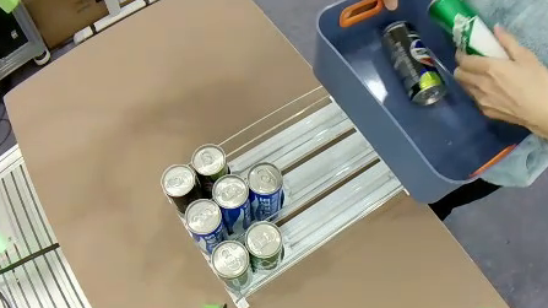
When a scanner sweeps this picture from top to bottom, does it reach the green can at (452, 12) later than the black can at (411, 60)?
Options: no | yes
no
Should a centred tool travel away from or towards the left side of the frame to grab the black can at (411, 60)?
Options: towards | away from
away from
